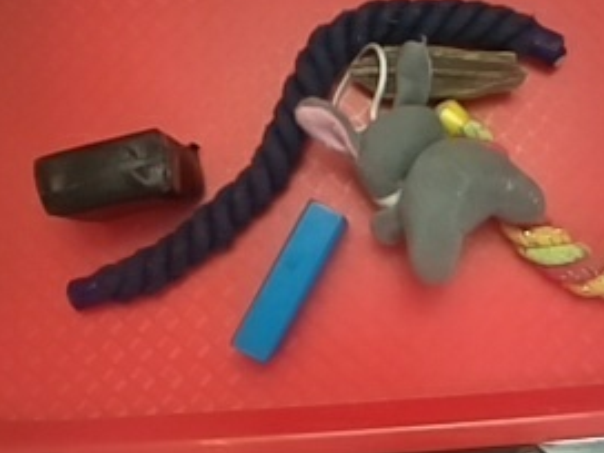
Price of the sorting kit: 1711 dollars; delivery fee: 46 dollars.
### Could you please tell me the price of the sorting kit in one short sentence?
The sorting kit costs 1711 dollars.

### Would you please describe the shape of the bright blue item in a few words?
A narrow, straight-edged rectangular block

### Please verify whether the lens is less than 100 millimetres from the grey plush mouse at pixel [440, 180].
Nope

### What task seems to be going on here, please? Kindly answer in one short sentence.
A camera seems to be looking over assorted items on a red surface, perhaps for picking or sorting.

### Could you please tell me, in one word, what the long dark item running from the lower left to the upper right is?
Rope

